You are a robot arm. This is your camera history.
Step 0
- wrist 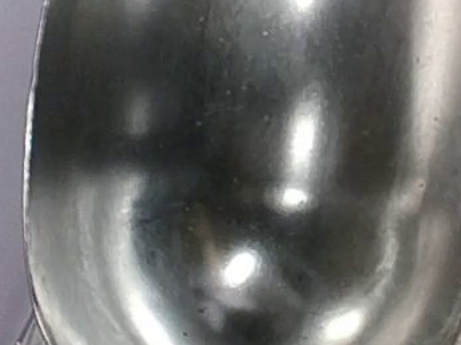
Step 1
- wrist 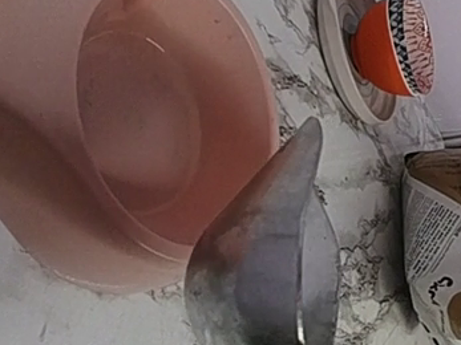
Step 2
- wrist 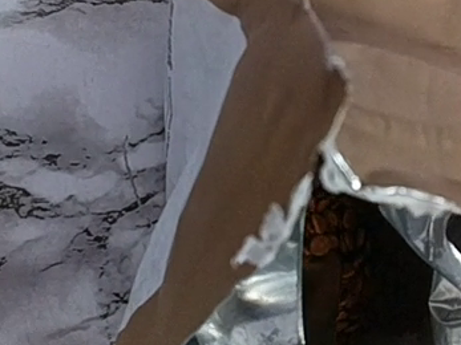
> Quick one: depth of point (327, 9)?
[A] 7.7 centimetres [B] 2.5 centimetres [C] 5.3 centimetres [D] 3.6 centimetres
[A] 7.7 centimetres
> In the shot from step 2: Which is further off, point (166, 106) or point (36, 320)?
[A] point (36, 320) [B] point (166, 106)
[B] point (166, 106)
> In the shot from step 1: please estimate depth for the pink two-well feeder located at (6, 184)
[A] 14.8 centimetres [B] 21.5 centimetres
[A] 14.8 centimetres
